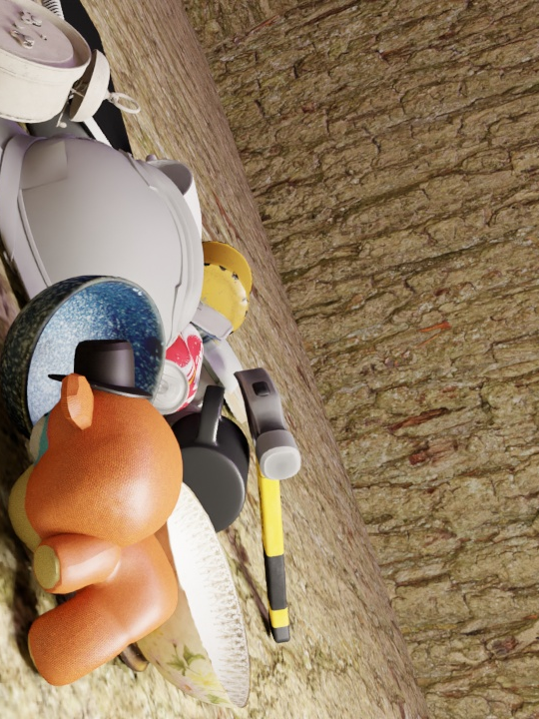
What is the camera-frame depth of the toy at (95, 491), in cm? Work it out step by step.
Edges: (86, 340), (86, 674)
Physical size parallel to the image plane ≈ 17.8 cm
Size in the image = 674 - 340 = 334 px
Focal length ≈ 920 px
Depth = focal length · physical size / size in the image = 920 · 17.8 / 334 = 49.0 cm
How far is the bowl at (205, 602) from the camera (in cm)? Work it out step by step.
Edges: (188, 486), (186, 695)
Physical size parallel to the image plane ≈ 13.3 cm
Size in the image = √((188 - 186)² + (695 - 486)²) = 209 px
Depth = focal length · physical size / size in the image = 920 · 13.3 / 209 = 58.5 cm
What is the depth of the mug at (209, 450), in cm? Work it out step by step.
Edges: (208, 386), (218, 531)
Physical size parallel to the image plane ≈ 12.1 cm
Size in the image = √((218 - 208)² + (531 - 386)²) = 145 px
Depth = focal length · physical size / size in the image = 920 · 12.1 / 145 = 76.8 cm
